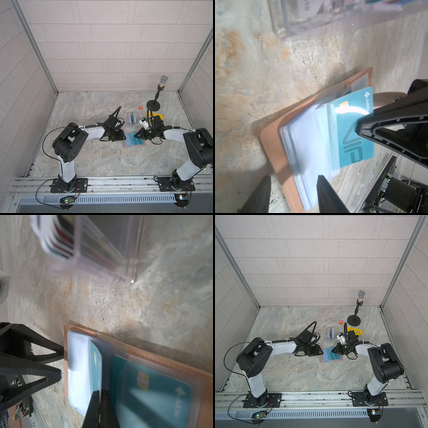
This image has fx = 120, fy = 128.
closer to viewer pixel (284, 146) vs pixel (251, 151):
pixel (251, 151)
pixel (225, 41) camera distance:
5.2 cm
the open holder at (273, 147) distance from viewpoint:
8.4 cm
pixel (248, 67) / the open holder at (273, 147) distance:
5.5 cm
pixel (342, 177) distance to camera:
19.3 cm
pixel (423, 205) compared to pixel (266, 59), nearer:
pixel (266, 59)
